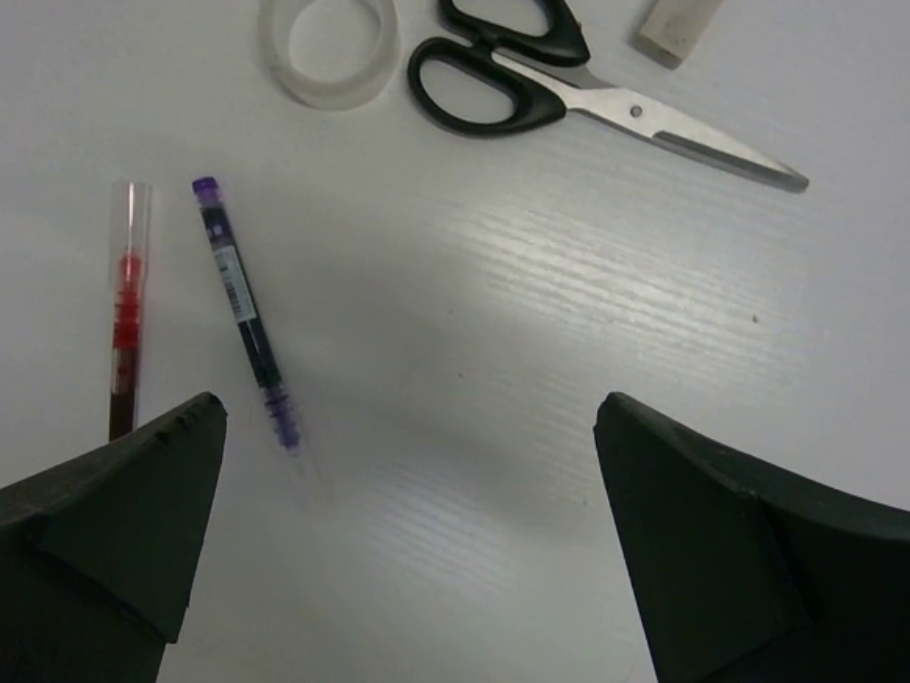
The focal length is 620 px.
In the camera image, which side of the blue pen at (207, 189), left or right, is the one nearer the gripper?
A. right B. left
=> A. right
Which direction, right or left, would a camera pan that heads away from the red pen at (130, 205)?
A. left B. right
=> B. right
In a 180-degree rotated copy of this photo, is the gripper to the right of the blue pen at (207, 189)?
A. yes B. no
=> B. no
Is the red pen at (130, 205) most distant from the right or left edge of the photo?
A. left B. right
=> B. right
